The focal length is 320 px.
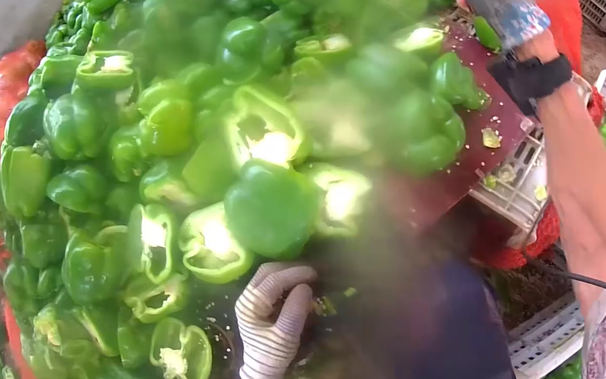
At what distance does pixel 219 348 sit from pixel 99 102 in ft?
1.356

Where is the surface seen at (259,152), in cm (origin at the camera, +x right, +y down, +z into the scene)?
(-4.8, -4.0, 34.5)

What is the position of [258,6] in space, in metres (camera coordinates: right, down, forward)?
(-0.083, -0.280, 0.432)

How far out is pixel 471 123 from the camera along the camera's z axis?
14.27 inches

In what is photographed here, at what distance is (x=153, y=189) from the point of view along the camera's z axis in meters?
0.358

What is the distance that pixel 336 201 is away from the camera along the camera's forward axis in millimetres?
339

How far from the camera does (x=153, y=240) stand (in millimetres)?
360

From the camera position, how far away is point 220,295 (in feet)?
1.275

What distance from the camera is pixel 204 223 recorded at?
1.213ft

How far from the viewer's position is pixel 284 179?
330 mm

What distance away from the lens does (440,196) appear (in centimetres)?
36.0

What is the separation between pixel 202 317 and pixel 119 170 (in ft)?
0.717

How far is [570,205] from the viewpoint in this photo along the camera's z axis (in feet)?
0.662

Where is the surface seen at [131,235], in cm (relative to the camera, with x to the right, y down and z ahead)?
(-22.7, 6.1, 36.9)
